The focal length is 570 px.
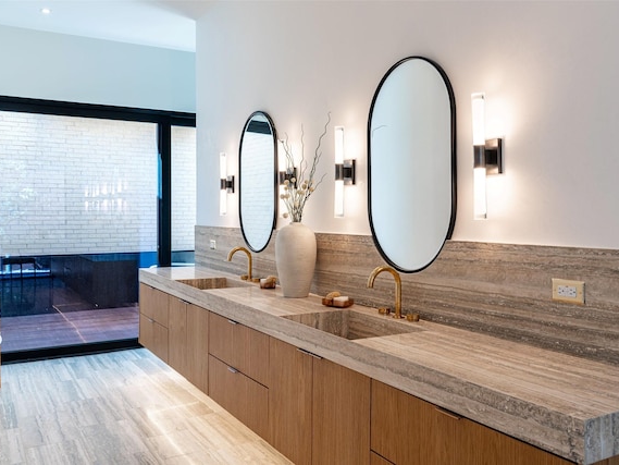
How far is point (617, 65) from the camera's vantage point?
1843mm

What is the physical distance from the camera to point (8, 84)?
5165 millimetres

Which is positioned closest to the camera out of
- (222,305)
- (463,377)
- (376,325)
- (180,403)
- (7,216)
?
(463,377)

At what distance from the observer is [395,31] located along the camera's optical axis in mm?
2789

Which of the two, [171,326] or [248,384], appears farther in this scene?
[171,326]

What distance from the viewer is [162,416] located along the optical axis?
3.79m

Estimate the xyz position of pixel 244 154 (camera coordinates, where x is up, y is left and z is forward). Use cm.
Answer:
(60, 50, 434)

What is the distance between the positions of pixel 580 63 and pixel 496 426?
1261 mm

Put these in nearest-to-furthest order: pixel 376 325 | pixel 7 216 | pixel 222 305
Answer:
pixel 376 325 → pixel 222 305 → pixel 7 216

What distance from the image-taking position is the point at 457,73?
96.4 inches

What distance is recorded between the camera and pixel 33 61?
17.3ft

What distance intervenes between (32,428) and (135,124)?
3.24 metres

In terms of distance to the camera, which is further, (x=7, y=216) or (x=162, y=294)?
(x=7, y=216)

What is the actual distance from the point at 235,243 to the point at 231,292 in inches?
39.9

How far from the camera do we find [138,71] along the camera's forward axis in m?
5.77

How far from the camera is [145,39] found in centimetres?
561

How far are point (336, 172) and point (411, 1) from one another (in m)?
0.97

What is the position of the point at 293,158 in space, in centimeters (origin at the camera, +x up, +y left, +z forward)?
(48, 11, 370)

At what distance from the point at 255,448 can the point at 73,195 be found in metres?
3.36

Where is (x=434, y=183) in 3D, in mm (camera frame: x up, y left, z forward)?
(223, -570, 2569)

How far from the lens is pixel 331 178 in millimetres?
3306

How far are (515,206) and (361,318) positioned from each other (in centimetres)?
98

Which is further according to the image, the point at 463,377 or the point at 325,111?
the point at 325,111
